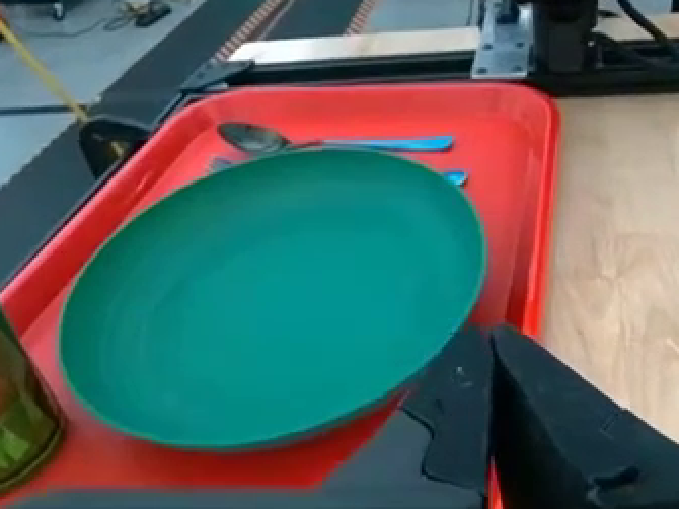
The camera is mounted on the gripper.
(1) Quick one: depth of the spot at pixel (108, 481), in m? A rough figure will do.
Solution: Looks like 0.35 metres.
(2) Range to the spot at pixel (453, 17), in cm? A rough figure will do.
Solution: It's roughly 318 centimetres from the lens.
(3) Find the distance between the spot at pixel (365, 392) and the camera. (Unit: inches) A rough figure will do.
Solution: Somewhere near 14 inches.
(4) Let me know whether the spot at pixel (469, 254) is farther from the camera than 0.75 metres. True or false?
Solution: false
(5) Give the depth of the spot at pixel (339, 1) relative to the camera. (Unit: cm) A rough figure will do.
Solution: 373 centimetres.
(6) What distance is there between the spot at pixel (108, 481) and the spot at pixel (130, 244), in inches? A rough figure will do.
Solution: I'd say 6 inches.
